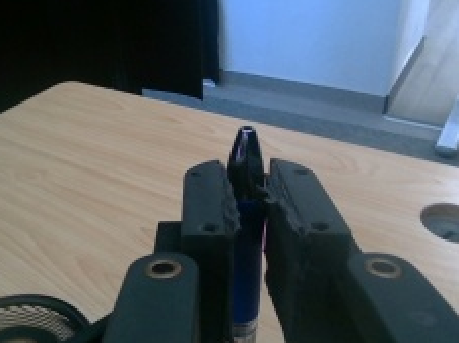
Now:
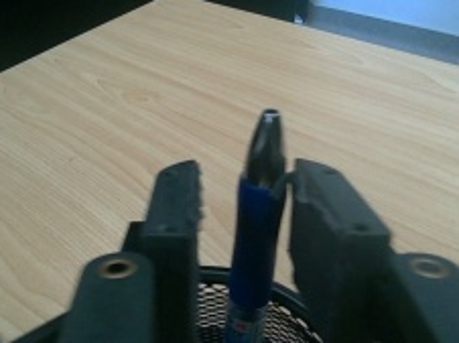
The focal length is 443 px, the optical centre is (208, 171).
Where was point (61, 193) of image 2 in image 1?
out of view
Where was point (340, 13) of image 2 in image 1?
[247, 76]
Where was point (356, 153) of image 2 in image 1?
hidden
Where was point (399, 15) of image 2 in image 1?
[297, 75]
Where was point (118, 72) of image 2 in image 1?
[13, 154]
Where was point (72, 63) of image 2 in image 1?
out of view
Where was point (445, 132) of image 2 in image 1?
hidden
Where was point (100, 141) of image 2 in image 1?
out of view
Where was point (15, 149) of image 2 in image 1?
out of view
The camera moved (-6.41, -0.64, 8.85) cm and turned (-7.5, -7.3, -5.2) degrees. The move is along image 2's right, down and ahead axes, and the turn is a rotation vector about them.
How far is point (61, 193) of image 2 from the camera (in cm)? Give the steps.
Match in image 1: out of view, so can't triangulate
Depth ≈ 30.9 cm
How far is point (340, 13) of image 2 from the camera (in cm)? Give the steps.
Match in image 1: (247, 76)
Lens distortion: small
With the camera's turn undone = (247, 76) rotated by (7.5, 7.3, 5.2) degrees = (319, 17)
Parallax in x = 319 − 340 = -21 px
Pixels from centre = 319 − 208 = 111 px
Depth = (focal length × move right − pixels from centre × move ahead) ÷ parallax = (443 × (-6.41) − 111 × 8.85) ÷ (-21) = (-2839.63 − 982.35) ÷ (-21) = -3821.98 ÷ (-21) = 182.0 cm
